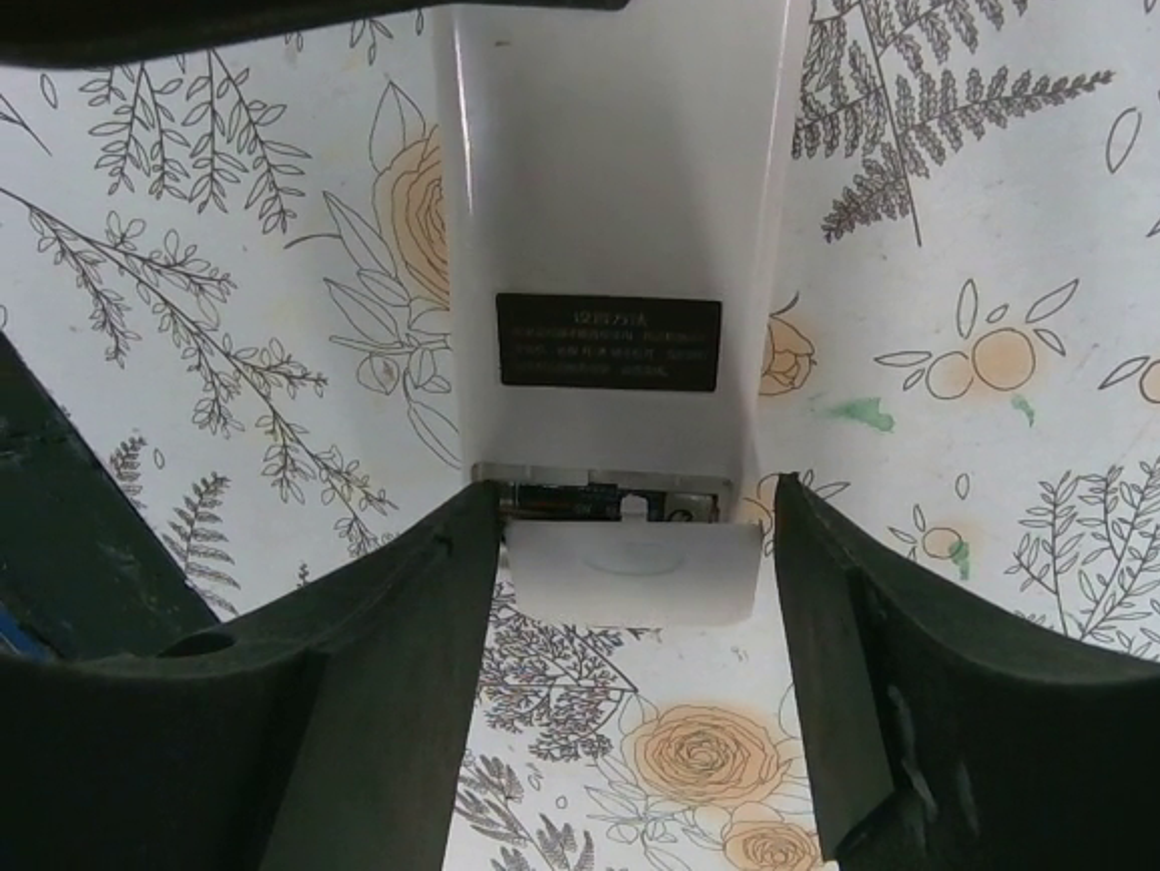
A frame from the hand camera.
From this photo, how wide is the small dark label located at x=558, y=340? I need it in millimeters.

16 millimeters

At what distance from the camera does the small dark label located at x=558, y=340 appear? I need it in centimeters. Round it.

13 centimeters

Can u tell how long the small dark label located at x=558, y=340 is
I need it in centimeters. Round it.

4 centimeters

